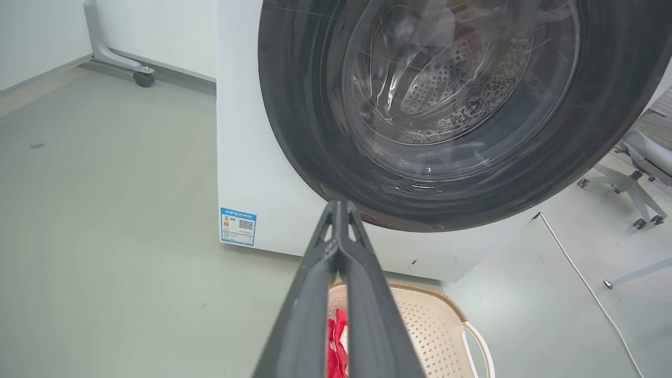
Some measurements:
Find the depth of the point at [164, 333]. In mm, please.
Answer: 413 millimetres.
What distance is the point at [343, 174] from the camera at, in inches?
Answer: It's about 16.5 inches away.
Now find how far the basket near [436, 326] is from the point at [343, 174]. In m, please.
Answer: About 0.329 metres, straight-line.
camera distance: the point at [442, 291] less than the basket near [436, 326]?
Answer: nope
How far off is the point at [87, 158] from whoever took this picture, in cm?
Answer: Around 55.4 centimetres.
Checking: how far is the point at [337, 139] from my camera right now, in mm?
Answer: About 387 millimetres.
